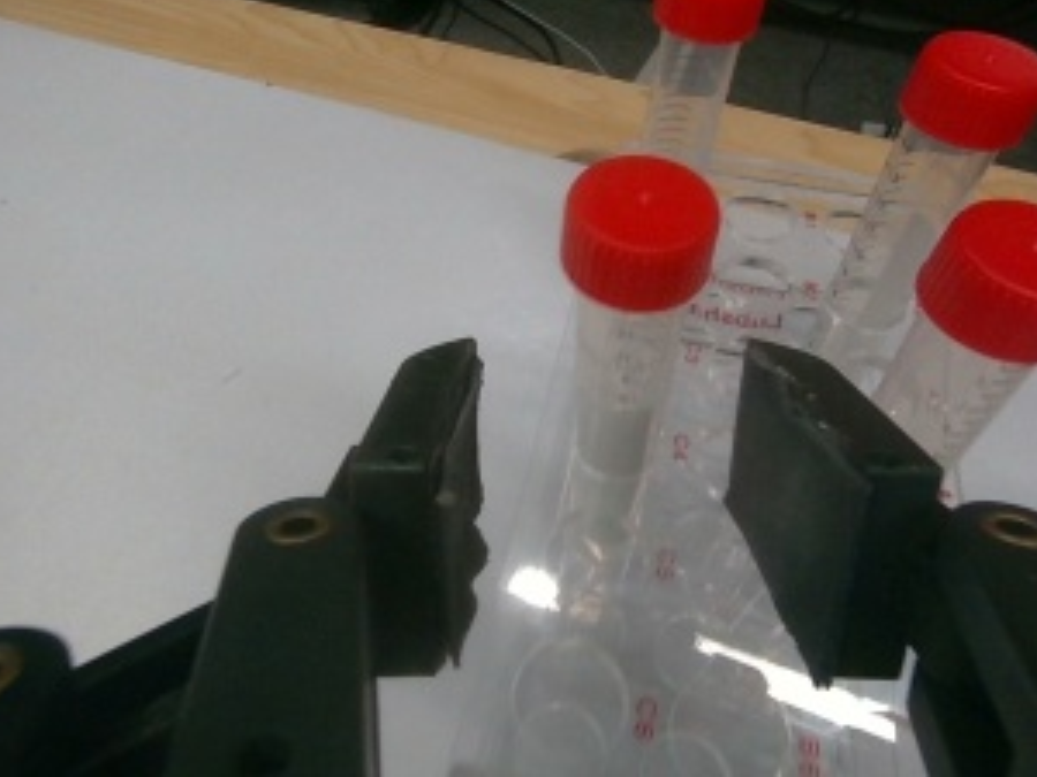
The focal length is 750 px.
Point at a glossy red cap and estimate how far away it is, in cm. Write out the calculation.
Position in the image: (976, 91)
Edge pixels: (917, 60), (1032, 117)
Apparent span = sqrt((1032 - 917)^2 + (117 - 60)^2) = 128 px
Real span: about 2.0 cm
Distance from the camera = focal length * real span / apparent span = 750 * 2.0 / 128 = 11.7 cm
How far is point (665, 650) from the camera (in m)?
0.17
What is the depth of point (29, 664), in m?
0.05
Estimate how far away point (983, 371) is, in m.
0.10
